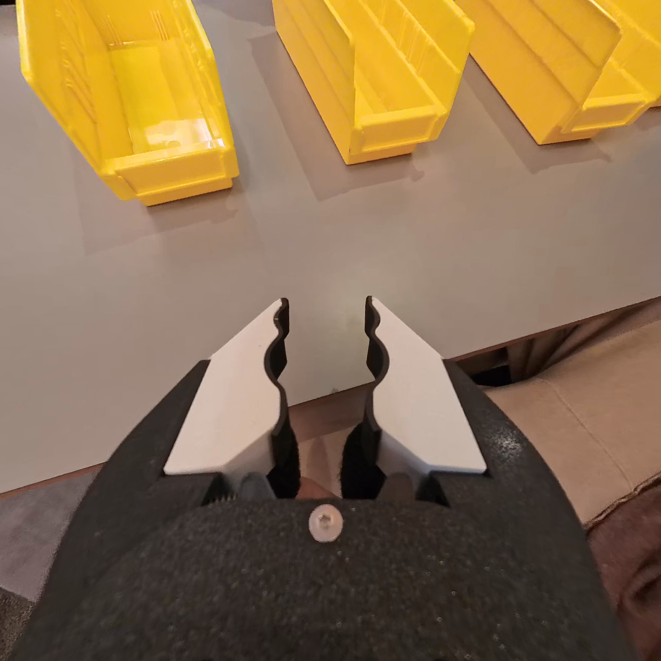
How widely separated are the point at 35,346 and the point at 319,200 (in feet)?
0.837

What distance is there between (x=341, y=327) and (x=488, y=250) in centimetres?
16.5

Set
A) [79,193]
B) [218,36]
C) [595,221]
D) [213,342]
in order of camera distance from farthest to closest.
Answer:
[218,36]
[595,221]
[79,193]
[213,342]

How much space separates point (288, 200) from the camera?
0.269m

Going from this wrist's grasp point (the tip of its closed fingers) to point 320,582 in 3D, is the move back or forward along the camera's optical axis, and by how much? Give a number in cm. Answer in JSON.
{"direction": "back", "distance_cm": 11.0}

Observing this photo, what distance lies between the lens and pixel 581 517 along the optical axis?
216 millimetres

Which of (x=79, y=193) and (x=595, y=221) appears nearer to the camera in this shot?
(x=79, y=193)

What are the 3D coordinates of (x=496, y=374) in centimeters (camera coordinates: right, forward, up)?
(17.8, 29.6, -4.7)

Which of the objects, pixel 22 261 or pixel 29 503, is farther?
pixel 29 503

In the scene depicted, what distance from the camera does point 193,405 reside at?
7.7 centimetres

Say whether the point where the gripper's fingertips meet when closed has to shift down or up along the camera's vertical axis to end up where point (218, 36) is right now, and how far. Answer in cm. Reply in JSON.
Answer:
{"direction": "up", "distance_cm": 36.9}

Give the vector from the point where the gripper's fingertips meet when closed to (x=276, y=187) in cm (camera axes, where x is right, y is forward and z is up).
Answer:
(-5.4, 12.1, 12.7)

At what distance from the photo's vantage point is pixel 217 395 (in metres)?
0.080

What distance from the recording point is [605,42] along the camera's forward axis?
0.790 feet

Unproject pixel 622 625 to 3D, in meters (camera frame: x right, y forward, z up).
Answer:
(0.196, 0.186, -0.198)

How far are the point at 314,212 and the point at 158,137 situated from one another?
0.602 ft

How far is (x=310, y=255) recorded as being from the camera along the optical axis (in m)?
0.247

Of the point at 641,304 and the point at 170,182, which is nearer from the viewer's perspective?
the point at 170,182

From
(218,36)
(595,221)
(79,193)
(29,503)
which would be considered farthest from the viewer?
(218,36)

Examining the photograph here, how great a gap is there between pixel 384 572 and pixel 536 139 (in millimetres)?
450

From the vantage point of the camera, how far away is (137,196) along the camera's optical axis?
0.730ft

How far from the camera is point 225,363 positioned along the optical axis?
0.302 ft

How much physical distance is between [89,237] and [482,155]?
15.87 inches

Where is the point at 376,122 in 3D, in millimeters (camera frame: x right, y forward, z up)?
(41, 243, 182)

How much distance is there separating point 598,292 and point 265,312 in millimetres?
306

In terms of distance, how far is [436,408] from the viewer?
77 millimetres

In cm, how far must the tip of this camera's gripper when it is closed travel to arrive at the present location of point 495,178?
27.8
